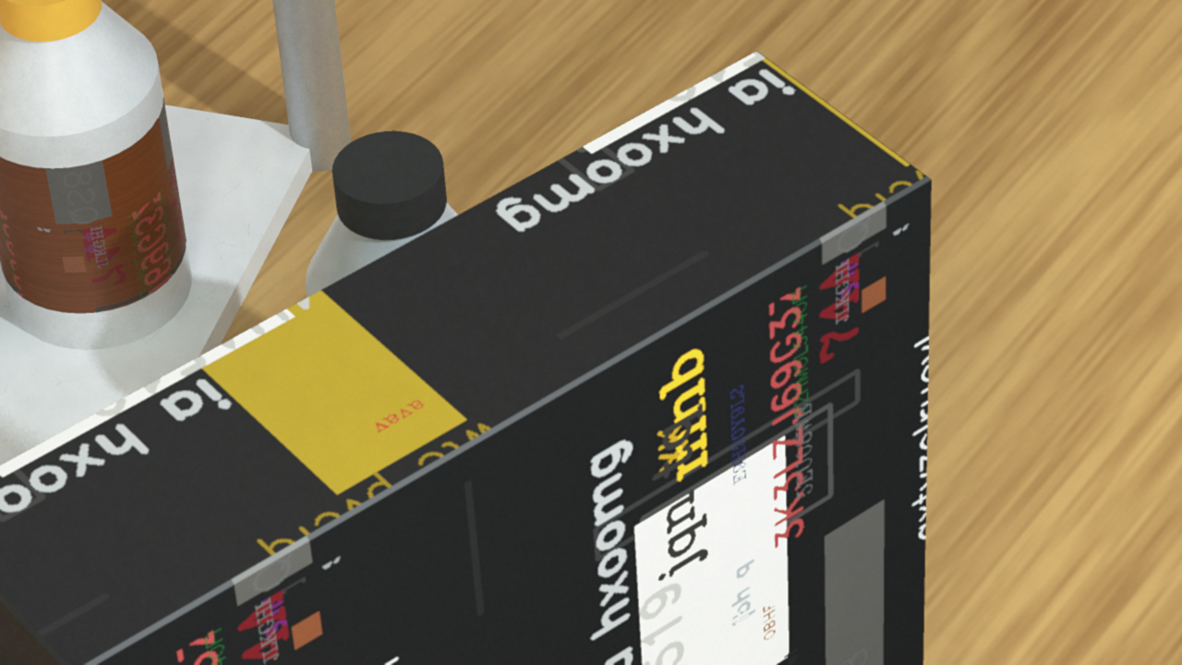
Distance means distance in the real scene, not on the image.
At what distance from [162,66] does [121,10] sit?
35 millimetres

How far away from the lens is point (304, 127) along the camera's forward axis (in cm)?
123.1

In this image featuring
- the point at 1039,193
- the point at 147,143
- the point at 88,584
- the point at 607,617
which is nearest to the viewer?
the point at 88,584

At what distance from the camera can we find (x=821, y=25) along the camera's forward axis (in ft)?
4.214

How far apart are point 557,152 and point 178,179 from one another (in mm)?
121

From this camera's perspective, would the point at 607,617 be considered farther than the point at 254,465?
Yes

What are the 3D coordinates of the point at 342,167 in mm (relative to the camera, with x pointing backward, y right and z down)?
(-1045, -67, -44)

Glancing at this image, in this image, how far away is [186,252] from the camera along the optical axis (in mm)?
1183

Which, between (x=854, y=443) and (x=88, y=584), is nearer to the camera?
(x=88, y=584)

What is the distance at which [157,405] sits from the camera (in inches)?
29.99

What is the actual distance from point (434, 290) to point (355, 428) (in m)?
0.041

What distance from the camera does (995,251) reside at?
3.936 feet

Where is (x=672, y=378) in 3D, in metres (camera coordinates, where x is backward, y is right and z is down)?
(-0.780, 0.016, 0.009)

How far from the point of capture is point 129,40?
3.703 feet

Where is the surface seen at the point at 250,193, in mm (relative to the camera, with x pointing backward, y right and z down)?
(-1222, -107, -44)

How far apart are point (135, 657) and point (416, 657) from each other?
2.93 inches

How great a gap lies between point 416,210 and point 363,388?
0.914ft

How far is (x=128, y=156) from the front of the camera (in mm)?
1131

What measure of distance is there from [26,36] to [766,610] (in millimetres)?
358

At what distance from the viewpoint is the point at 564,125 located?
1.253 metres

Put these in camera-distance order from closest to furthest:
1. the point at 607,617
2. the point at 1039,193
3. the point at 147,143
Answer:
the point at 607,617 → the point at 147,143 → the point at 1039,193

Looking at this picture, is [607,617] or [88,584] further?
[607,617]

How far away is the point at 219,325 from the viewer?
118.2cm
